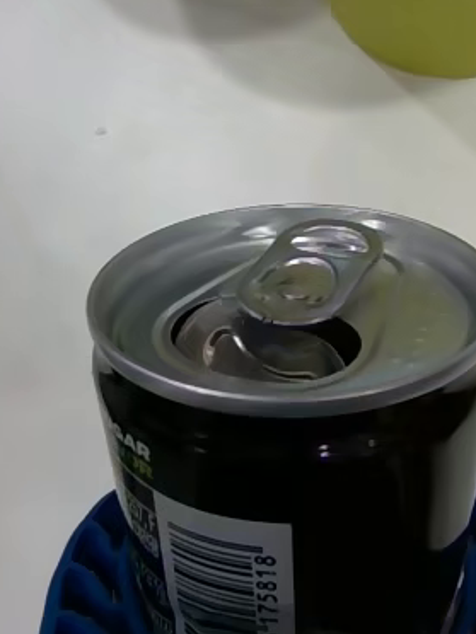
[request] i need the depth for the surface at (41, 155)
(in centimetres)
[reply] The depth is 38.9 cm.
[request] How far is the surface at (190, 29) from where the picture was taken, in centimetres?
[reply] 38.0 cm, roughly.
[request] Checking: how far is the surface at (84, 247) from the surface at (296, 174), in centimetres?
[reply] Close to 12.0 cm.
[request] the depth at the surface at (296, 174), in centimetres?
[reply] The camera is 34.1 cm from the surface at (296, 174).
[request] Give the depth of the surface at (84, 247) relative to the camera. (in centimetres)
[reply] It's roughly 36.6 cm from the lens.
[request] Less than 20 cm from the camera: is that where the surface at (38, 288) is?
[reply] no
